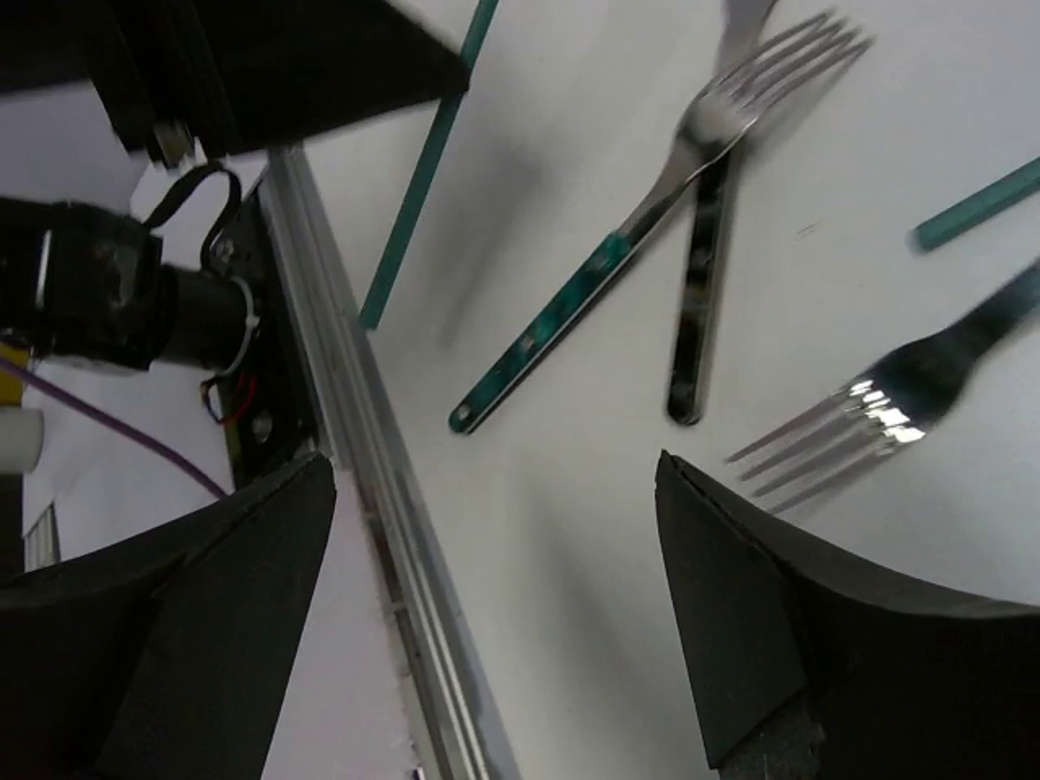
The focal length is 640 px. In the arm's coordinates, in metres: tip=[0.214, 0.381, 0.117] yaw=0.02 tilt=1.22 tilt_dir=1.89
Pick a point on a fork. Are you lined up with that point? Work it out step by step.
Fork: pixel (886, 410)
Going straight down, the gripper lands at: (679, 496)
Offset right in the image ≈ 0.067 m
Offset up in the image ≈ 0.022 m
Image right, in the arm's axes = (cos(yaw), sin(yaw)) = (cos(0.02), sin(0.02)) = (1.000, 0.020)
Image up, in the arm's axes = (-sin(yaw), cos(yaw)) = (-0.020, 1.000)
Move = offset right × image right + offset up × image up = 0.067 × (1.000, 0.020) + 0.022 × (-0.020, 1.000) = (0.067, 0.023) m
Goal = tip + move = (0.214, 0.381) + (0.067, 0.023) = (0.281, 0.404) m
Length of the move = √(0.067² + 0.023²) = 0.071 m
Lined up (within 0.02 m)? 0.071 ≥ 0.02, so no
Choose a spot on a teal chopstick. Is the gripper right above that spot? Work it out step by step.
Teal chopstick: pixel (446, 114)
Going straight down, the gripper lands at: (679, 496)
Offset right in the image ≈ -0.041 m
Offset up in the image ≈ 0.126 m
Image right, in the arm's axes = (cos(yaw), sin(yaw)) = (cos(0.02), sin(0.02)) = (1.000, 0.020)
Image up, in the arm's axes = (-sin(yaw), cos(yaw)) = (-0.020, 1.000)
Move = offset right × image right + offset up × image up = -0.041 × (1.000, 0.020) + 0.126 × (-0.020, 1.000) = (-0.044, 0.125) m
Goal = tip + move = (0.214, 0.381) + (-0.044, 0.125) = (0.170, 0.506) m
Length of the move = √((-0.044)² + 0.125²) = 0.133 m
Lined up (within 0.02 m)? 0.133 ≥ 0.02, so no
